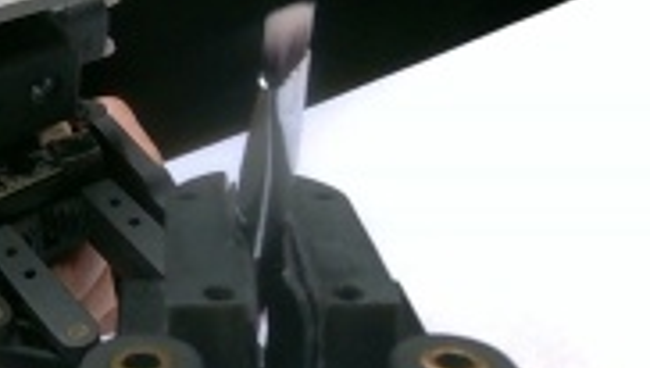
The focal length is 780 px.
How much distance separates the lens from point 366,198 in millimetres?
406

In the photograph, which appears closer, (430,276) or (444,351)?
(444,351)

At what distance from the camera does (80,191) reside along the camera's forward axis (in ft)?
0.702

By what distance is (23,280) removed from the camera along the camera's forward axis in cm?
18.3

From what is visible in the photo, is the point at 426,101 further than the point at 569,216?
Yes

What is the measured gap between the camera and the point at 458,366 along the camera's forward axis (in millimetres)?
76

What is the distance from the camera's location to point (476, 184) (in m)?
0.392

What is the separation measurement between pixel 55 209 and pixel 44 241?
0.037 feet

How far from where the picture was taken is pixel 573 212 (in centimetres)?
35.4

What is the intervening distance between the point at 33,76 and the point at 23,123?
0.016m

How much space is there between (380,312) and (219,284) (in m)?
0.016

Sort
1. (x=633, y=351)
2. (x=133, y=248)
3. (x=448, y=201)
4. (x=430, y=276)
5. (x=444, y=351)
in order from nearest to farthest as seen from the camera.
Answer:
(x=444, y=351), (x=133, y=248), (x=633, y=351), (x=430, y=276), (x=448, y=201)

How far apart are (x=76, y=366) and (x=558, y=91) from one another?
352 mm

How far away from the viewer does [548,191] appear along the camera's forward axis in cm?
37.3

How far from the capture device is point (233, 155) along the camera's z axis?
49.2cm

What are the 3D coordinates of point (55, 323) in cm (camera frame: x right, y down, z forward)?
(-6.3, 3.3, 17.5)

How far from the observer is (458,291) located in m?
0.325

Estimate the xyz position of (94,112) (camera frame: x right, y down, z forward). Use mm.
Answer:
(-71, -22, 231)

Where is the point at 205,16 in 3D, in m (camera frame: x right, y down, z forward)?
(-0.132, -0.185, 0.849)

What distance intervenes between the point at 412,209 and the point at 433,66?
0.593ft

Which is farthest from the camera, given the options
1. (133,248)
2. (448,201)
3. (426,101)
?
(426,101)

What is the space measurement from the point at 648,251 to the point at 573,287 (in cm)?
3.3

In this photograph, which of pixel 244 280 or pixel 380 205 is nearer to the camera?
pixel 244 280
